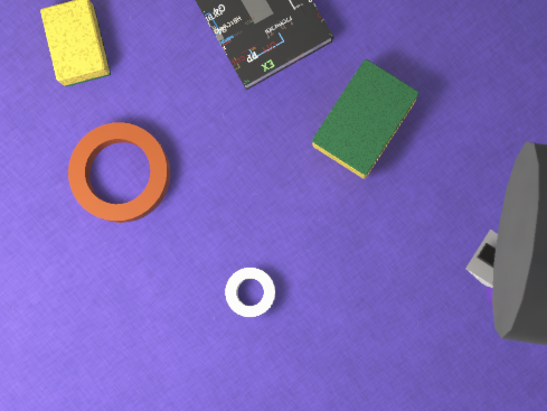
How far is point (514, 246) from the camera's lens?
0.50 meters

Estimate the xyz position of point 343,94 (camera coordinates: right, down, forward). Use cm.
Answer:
(8.1, -12.6, 105.7)

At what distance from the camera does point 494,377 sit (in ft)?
3.44

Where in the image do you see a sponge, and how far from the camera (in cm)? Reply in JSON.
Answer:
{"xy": [365, 119], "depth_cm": 105.2}

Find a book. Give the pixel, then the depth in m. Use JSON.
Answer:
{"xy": [254, 1], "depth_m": 1.090}

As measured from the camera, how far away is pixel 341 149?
105.0 centimetres

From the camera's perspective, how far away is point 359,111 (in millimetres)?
1054

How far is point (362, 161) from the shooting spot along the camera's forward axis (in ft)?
3.44

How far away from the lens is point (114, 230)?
3.586 ft

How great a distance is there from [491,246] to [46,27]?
2.062 ft

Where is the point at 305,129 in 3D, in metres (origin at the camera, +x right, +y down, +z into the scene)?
(0.038, -0.090, 1.092)

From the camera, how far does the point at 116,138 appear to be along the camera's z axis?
3.543 ft

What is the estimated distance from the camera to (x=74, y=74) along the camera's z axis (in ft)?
3.55
